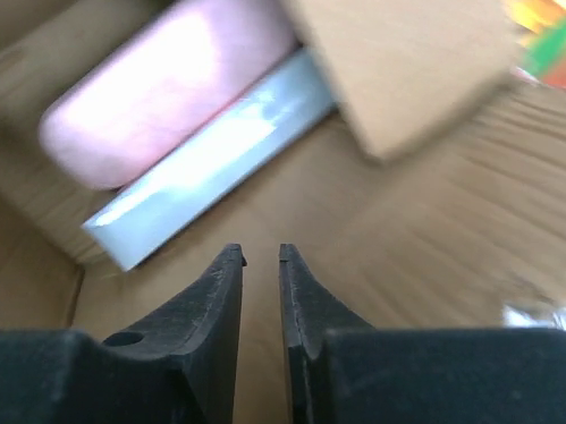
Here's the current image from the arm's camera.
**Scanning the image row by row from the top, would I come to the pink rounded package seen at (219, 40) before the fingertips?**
Yes.

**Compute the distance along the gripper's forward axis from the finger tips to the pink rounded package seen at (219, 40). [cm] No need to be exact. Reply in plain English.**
Moving straight along its axis, the tool tip reaches the level of the pink rounded package seen at (219, 40) after 13 cm.

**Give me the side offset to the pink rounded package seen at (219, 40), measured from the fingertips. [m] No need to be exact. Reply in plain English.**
Measured sideways from the fingers, the position of the pink rounded package seen at (219, 40) is 0.02 m left.

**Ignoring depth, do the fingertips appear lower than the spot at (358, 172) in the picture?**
Yes.

